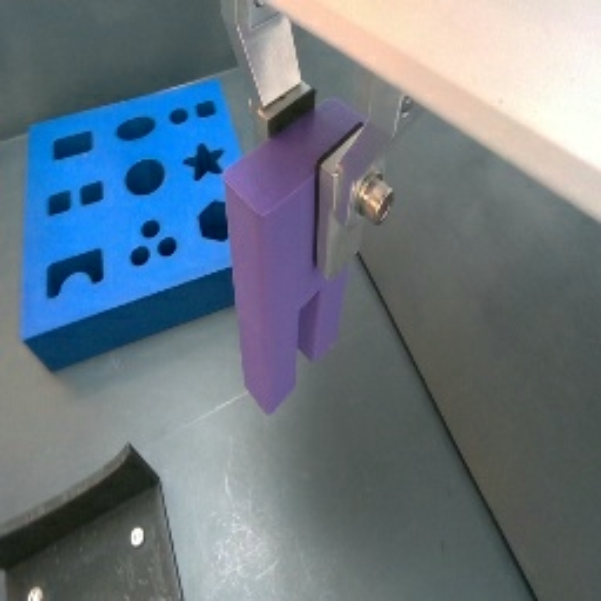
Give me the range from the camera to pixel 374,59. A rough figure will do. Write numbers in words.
Three inches
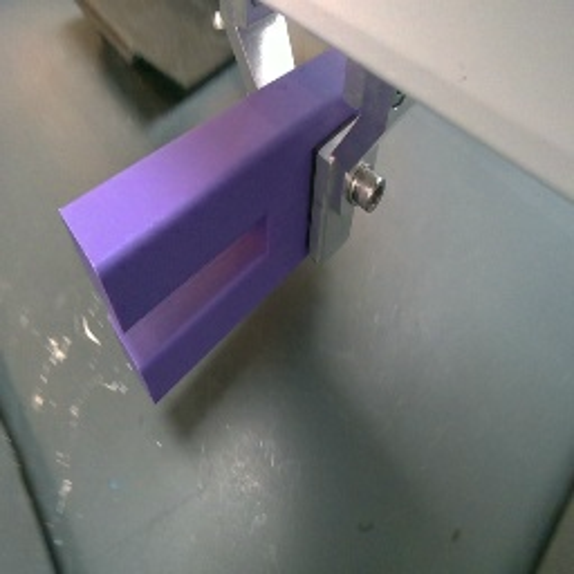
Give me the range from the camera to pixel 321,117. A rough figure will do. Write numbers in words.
Five inches
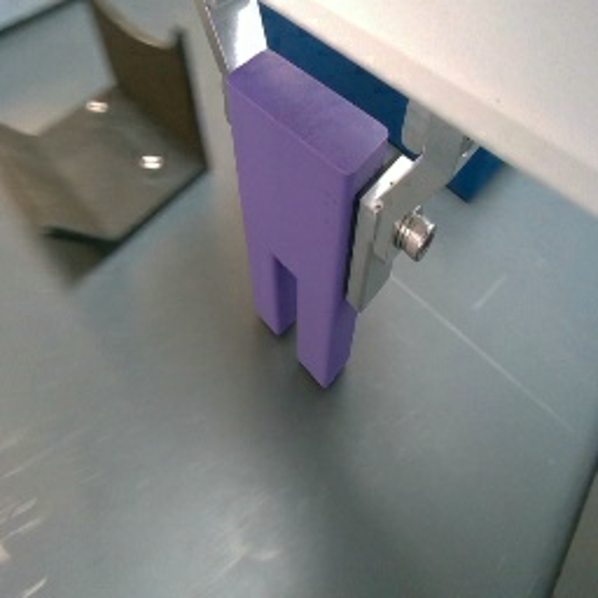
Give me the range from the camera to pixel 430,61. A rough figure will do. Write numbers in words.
Three inches
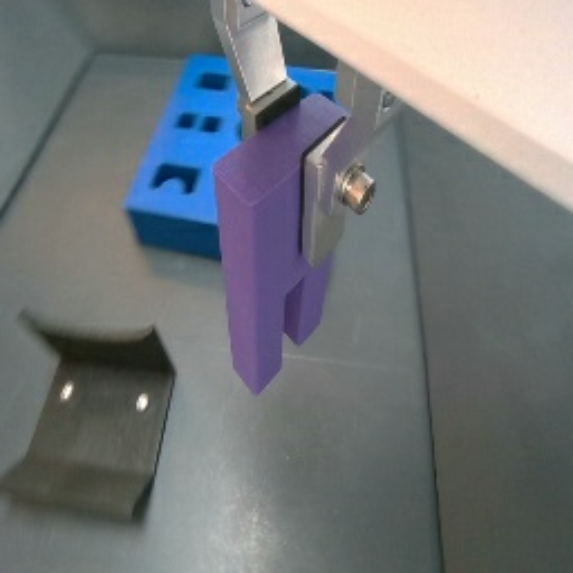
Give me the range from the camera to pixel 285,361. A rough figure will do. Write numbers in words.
Fourteen inches
